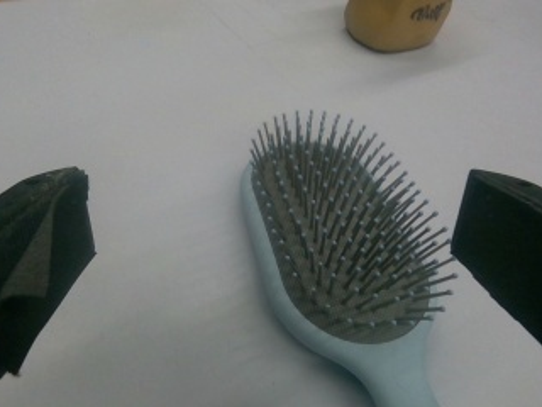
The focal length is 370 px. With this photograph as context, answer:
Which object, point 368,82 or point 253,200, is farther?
point 368,82

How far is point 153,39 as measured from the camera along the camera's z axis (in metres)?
0.291

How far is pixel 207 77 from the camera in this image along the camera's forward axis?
0.263 m

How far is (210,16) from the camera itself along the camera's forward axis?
0.327m

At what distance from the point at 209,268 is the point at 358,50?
23.7 cm

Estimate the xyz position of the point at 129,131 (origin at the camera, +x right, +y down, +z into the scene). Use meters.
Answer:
(-0.085, -0.043, 0.217)

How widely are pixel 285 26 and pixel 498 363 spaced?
0.294m

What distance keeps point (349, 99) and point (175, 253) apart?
6.58 inches

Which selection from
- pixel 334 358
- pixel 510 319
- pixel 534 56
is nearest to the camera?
pixel 334 358

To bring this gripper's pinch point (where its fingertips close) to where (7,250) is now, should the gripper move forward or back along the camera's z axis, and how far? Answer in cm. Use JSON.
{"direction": "back", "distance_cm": 4.9}

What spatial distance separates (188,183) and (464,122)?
0.192m

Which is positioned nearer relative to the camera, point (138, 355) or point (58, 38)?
point (138, 355)

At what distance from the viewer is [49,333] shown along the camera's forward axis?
0.456 ft

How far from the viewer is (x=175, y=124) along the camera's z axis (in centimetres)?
22.5

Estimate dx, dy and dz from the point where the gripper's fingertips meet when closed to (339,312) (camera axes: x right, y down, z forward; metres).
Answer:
(0.025, 0.044, 0.025)

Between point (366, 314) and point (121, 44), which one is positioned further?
point (121, 44)

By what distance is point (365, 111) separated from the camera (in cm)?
25.4

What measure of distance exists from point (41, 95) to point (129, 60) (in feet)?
0.223

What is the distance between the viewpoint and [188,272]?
0.534 feet

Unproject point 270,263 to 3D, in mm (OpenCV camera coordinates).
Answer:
(-1, 25, 150)

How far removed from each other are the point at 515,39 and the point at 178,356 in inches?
15.61

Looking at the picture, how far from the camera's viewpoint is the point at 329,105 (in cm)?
25.4

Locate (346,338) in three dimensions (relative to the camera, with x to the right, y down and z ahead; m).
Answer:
(0.027, 0.048, 0.132)

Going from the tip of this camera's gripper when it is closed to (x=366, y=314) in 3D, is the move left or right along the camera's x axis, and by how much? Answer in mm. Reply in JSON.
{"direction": "right", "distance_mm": 34}

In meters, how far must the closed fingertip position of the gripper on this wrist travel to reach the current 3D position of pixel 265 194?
0.058

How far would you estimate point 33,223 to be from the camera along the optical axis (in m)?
0.065

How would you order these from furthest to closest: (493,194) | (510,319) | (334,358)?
(510,319) > (334,358) > (493,194)
